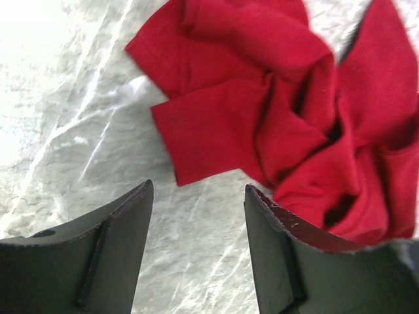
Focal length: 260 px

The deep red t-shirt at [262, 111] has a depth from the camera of 222 mm.
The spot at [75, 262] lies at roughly 65 mm from the camera.
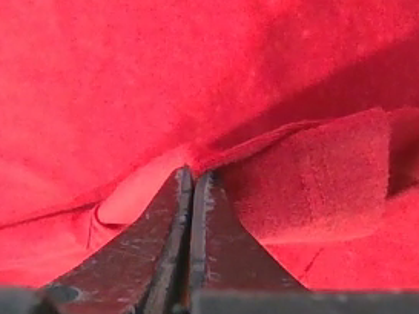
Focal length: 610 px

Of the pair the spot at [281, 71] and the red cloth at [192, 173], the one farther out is the spot at [281, 71].
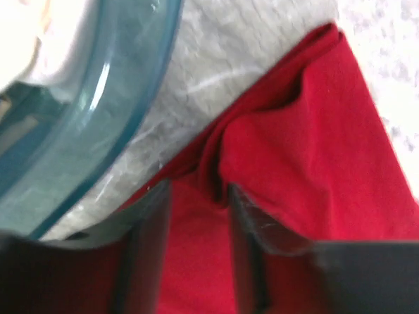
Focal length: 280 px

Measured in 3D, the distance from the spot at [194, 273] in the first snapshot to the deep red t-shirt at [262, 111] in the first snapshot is 179 mm.
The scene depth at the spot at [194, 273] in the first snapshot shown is 268 mm.
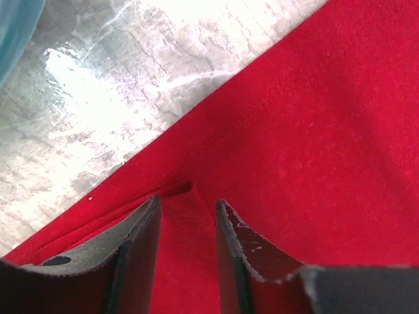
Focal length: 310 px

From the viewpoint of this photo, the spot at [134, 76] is 147 mm away.
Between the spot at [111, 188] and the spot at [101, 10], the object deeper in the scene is the spot at [111, 188].
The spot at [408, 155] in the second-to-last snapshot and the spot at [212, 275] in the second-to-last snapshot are 184 mm apart.
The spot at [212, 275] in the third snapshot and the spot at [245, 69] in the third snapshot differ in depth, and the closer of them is the spot at [245, 69] in the third snapshot.
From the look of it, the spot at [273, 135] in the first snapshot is 211 mm from the camera.
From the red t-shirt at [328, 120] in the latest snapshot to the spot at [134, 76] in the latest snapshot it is 99 mm.
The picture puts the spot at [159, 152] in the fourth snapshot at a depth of 159 mm.
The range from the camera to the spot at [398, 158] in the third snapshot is 219 mm.
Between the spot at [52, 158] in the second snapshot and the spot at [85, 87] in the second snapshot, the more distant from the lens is the spot at [52, 158] in the second snapshot.
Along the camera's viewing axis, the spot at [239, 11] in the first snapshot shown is 160 mm out.
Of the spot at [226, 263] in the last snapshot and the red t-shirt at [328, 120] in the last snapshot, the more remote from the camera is the red t-shirt at [328, 120] in the last snapshot.
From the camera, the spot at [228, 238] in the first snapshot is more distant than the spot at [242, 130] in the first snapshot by 55 mm.
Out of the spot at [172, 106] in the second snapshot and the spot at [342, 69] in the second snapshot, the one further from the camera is the spot at [172, 106] in the second snapshot.
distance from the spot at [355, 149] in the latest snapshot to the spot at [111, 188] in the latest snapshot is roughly 131 mm
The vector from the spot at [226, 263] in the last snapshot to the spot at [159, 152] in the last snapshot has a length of 82 mm.
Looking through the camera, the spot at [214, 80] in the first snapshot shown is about 204 mm away.
